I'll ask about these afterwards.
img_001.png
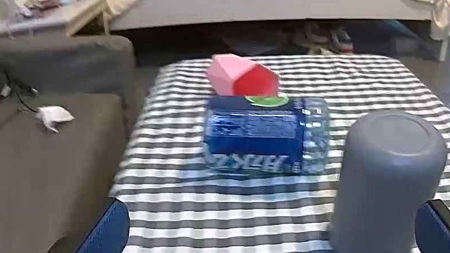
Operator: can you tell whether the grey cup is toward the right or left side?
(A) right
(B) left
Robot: A
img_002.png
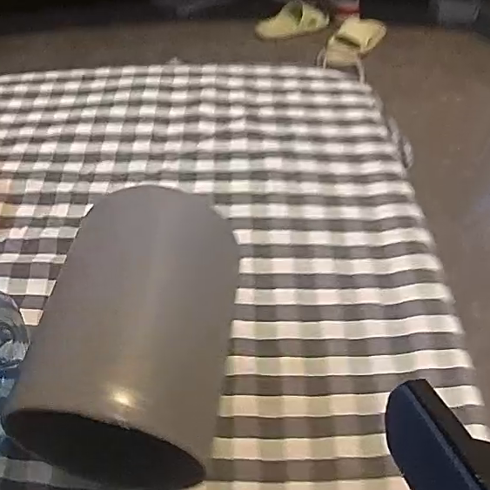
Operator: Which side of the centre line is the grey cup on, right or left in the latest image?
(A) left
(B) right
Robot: A
